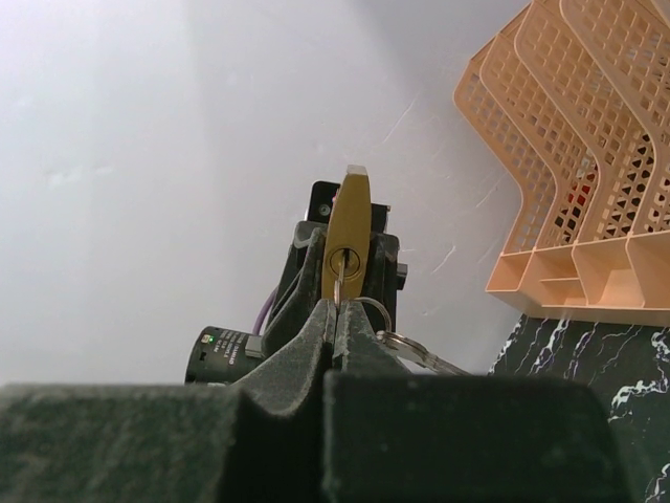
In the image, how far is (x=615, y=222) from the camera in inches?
21.76

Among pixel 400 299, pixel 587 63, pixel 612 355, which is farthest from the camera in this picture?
pixel 400 299

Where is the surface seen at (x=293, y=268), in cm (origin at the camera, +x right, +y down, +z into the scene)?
(-2.3, 1.0, 26.5)

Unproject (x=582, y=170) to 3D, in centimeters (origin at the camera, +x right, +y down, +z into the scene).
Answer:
(36.8, -12.0, 65.0)

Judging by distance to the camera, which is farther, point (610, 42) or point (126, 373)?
point (126, 373)

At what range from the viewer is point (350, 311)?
12.8 centimetres

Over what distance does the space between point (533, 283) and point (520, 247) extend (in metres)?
0.099

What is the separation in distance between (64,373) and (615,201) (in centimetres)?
82.3

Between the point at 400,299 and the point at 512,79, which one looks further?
the point at 400,299

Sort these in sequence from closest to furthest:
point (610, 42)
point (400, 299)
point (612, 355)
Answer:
1. point (610, 42)
2. point (612, 355)
3. point (400, 299)

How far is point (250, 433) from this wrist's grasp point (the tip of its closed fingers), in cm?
10.7

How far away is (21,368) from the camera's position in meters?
0.704

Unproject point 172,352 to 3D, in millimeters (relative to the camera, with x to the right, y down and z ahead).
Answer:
(-253, 158, 723)

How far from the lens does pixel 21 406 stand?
0.111ft

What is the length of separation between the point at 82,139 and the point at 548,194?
71.0 cm

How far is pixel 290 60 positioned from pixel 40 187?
408 mm

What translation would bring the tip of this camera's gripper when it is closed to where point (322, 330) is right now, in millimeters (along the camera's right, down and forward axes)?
(-4, 0, -37)

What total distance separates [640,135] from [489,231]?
0.256 meters

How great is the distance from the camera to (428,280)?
2.455 feet

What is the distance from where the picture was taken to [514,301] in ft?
2.177

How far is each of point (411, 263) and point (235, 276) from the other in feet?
0.931

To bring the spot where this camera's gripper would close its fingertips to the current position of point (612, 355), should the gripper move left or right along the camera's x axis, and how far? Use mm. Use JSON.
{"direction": "right", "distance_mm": 328}

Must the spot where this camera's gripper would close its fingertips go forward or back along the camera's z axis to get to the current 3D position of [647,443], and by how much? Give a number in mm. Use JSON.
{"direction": "forward", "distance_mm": 272}

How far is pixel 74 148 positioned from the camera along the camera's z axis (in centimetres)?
67.7

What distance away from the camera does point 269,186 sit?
70.8 cm

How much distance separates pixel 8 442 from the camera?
0.032m
